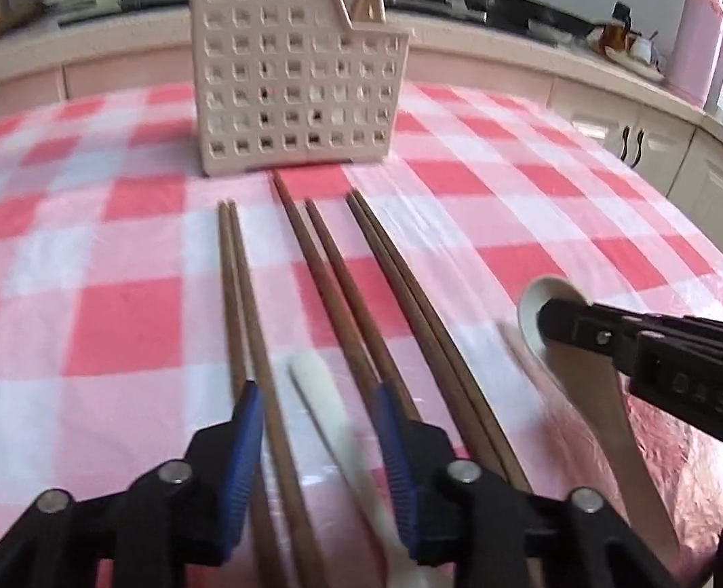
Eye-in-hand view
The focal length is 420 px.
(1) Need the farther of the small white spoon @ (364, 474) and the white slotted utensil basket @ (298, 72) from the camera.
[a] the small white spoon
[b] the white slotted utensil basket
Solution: b
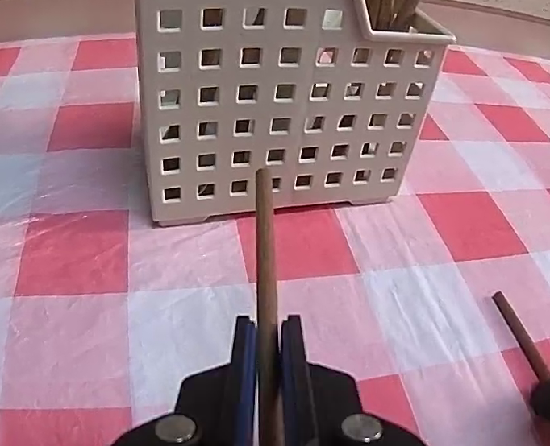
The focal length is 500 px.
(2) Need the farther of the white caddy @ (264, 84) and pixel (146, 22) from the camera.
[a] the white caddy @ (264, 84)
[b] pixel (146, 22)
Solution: a
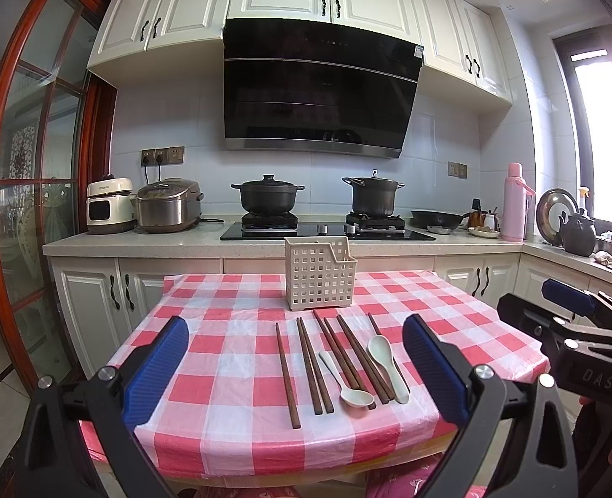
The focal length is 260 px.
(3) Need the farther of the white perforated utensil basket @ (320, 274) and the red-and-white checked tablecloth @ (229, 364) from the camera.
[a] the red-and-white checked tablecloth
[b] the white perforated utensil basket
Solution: b
